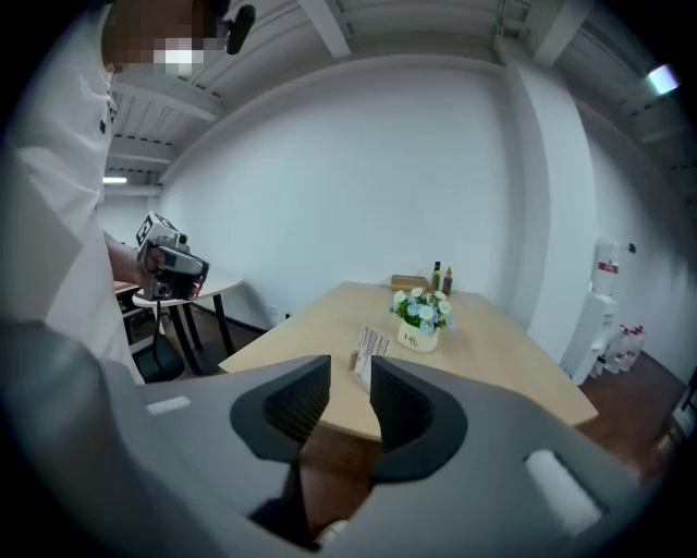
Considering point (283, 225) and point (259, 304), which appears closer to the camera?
point (283, 225)

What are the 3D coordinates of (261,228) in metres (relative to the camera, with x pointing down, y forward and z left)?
(-0.484, 1.488, 0.874)

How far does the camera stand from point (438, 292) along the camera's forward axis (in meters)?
0.447

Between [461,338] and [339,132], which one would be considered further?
[339,132]

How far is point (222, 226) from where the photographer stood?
170.0 centimetres

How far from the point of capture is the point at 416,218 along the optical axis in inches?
39.52

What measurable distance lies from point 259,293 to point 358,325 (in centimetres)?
148.1

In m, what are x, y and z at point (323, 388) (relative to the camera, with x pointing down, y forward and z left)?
(0.074, 0.096, 0.017)

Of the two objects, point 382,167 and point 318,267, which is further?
point 318,267

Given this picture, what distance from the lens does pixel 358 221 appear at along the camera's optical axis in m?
1.151

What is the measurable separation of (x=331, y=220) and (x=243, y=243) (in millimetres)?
1121

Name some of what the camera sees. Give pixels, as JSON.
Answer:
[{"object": "card stand", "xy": [373, 352]}]

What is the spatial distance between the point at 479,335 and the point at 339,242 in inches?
41.32

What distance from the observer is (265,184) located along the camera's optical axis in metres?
1.373

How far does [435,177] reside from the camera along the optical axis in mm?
893

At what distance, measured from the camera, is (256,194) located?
1431 mm

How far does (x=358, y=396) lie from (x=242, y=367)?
315mm

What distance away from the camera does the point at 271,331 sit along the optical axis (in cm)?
55.5
